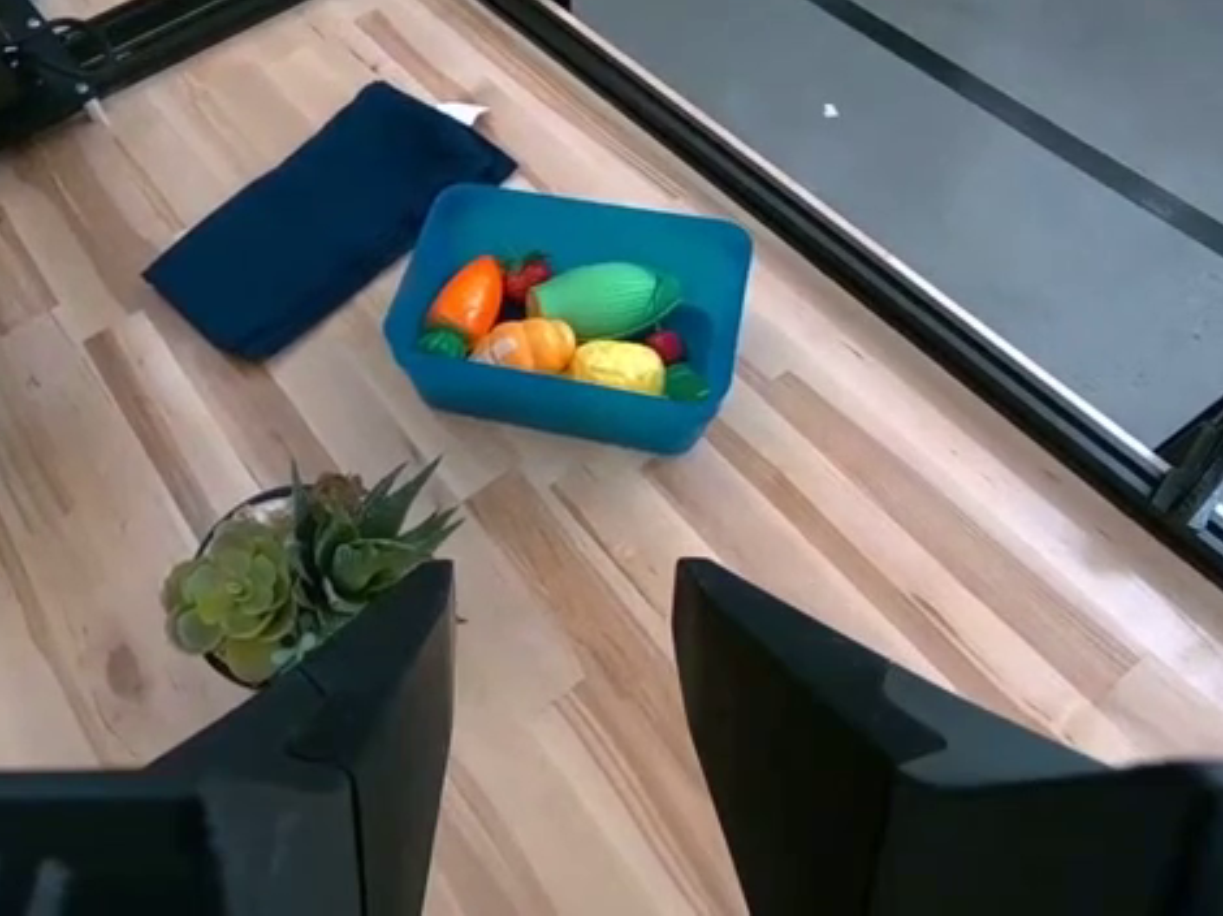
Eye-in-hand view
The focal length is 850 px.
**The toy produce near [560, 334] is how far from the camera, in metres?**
0.471 metres

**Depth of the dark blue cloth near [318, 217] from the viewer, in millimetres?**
579 millimetres

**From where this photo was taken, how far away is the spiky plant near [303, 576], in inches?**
14.7 inches

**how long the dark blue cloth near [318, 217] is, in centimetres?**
23.3 centimetres

